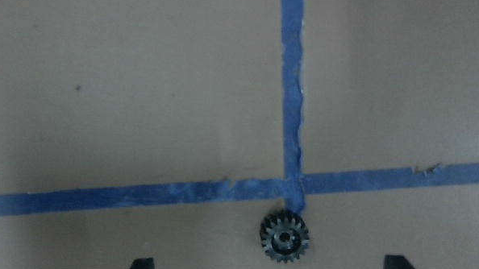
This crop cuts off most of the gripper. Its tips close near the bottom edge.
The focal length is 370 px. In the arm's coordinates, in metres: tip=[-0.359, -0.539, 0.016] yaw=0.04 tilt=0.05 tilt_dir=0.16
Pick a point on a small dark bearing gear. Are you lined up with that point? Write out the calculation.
Small dark bearing gear: pixel (285, 233)
Where the gripper would land: (264, 254)
Gap right in the picture ≈ 0.009 m
Gap up in the picture ≈ 0.009 m
Picture right, in the arm's axes = (cos(yaw), sin(yaw)) = (cos(0.04), sin(0.04)) = (0.999, 0.040)
Picture up, in the arm's axes = (-sin(yaw), cos(yaw)) = (-0.040, 0.999)
Move = gap right × picture right + gap up × picture up = 0.009 × (0.999, 0.040) + 0.009 × (-0.040, 0.999) = (0.009, 0.009) m
Goal = tip + move = (-0.359, -0.539) + (0.009, 0.009) = (-0.350, -0.530) m
Distance to move = √(0.009² + 0.009²) = 0.013 m
Lined up (within 0.02 m)? 0.013 < 0.02, so yes
